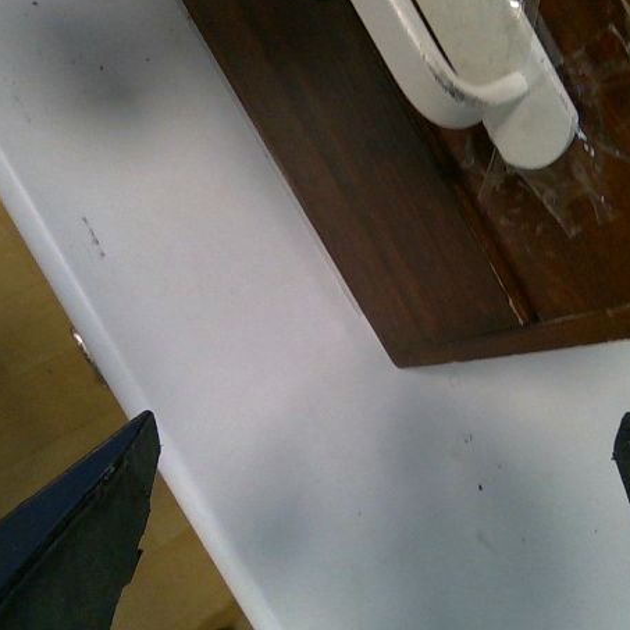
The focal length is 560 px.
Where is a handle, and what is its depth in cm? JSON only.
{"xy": [515, 93], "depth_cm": 15.4}
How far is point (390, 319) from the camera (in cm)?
28.3
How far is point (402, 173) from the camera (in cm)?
21.9
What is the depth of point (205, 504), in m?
0.256
